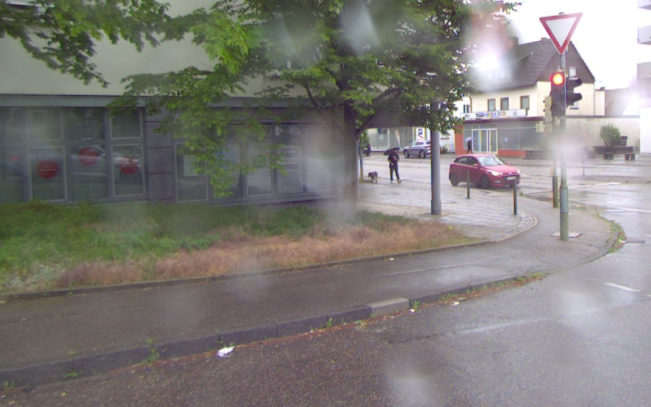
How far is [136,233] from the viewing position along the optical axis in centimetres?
766

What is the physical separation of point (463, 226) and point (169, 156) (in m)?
6.15

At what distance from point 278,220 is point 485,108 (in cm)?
4436

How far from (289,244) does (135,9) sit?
3406mm

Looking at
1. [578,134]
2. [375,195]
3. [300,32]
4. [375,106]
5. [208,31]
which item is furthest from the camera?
[578,134]

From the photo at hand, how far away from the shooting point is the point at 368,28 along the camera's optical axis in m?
7.74

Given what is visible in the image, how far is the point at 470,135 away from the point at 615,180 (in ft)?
103

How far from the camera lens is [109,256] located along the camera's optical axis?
664 centimetres

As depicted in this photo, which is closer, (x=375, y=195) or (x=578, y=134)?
(x=375, y=195)

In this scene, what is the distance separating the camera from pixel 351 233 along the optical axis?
27.9ft

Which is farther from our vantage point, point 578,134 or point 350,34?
point 578,134

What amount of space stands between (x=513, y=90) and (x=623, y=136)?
11168 mm

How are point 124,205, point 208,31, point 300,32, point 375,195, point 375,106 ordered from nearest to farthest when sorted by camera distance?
1. point 208,31
2. point 300,32
3. point 375,106
4. point 124,205
5. point 375,195

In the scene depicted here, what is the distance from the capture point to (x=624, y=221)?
1288 centimetres

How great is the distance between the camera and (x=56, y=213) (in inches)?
378

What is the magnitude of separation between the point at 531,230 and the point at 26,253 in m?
8.53

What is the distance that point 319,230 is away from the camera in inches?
331

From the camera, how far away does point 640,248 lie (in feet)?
30.8

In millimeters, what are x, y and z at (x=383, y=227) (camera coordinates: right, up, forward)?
(996, -385, 9505)

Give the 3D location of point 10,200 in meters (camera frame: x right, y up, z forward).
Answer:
(-5.12, 0.07, 10.11)

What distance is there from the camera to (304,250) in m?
7.50

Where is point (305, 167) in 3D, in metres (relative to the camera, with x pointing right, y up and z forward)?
(-0.44, 0.83, 13.39)

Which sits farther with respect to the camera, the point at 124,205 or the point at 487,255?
the point at 124,205
